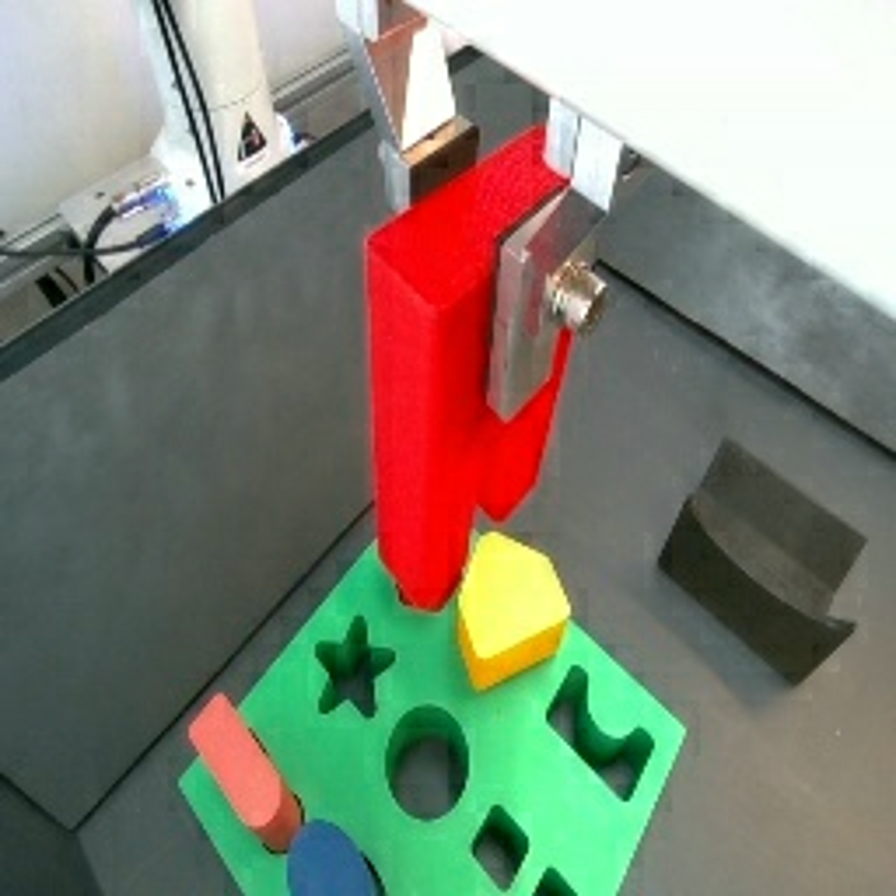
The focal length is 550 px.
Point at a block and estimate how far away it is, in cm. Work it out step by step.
Location: (516, 607)
Opposite edges: (460, 610), (568, 610)
Size in pixels = 568 - 460 = 108 px
Real size: about 6.6 cm
Distance from the camera = focal length * real size / size in pixels = 550 * 6.6 / 108 = 33.6 cm
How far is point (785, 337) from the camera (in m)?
0.55
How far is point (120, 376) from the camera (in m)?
0.38
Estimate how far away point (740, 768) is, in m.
0.39
